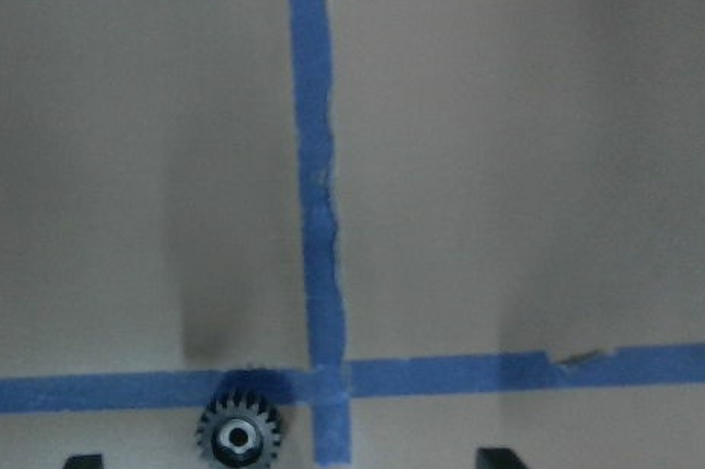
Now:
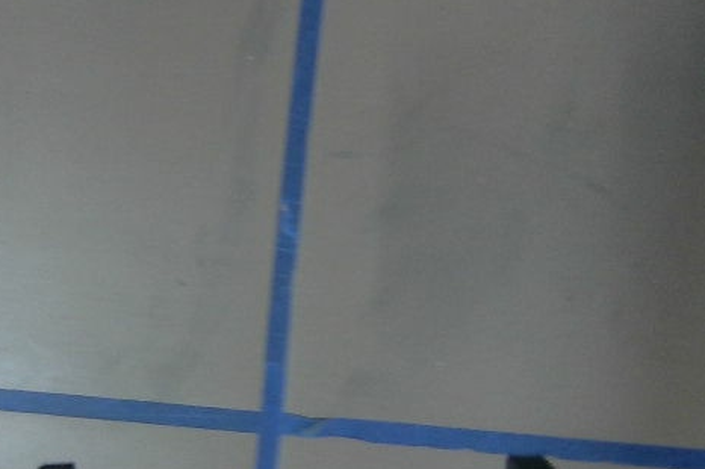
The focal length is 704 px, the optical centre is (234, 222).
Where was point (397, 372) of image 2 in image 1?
out of view
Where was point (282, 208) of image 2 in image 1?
out of view
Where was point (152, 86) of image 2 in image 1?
out of view
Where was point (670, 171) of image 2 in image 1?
out of view
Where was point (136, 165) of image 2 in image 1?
out of view
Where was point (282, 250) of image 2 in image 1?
out of view
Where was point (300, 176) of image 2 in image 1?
out of view
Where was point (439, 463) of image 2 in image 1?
out of view
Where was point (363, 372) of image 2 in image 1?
out of view
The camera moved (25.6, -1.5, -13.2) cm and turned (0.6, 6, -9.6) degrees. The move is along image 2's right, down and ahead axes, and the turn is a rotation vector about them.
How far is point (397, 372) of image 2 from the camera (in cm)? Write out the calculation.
Same point in image 1: out of view, so can't triangulate
Depth: about 31.4 cm
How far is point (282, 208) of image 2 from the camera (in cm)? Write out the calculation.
Same point in image 1: out of view, so can't triangulate
Depth: about 31.0 cm
